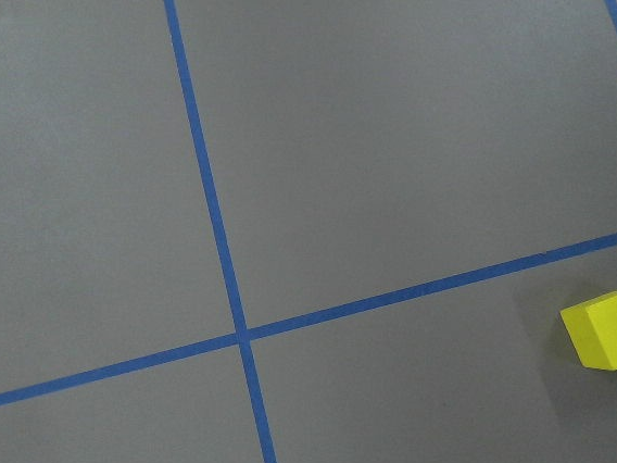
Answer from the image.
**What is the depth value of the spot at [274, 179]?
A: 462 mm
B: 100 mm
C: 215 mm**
A

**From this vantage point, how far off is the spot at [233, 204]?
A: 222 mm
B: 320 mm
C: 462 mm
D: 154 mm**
C

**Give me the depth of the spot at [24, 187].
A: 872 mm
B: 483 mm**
B

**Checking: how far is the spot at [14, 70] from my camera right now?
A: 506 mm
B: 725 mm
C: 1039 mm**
A

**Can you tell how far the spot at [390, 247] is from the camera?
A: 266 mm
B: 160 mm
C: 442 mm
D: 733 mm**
C

